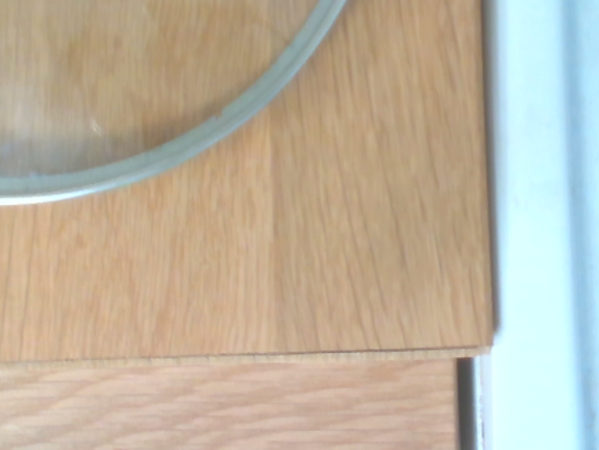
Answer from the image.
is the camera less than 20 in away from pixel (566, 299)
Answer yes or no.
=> Yes.
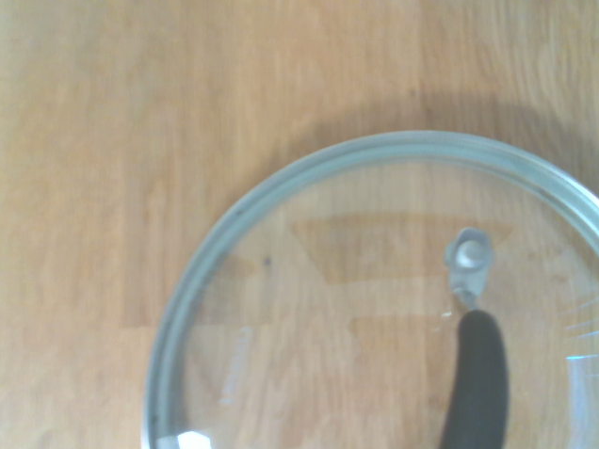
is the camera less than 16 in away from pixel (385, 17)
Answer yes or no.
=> Yes.
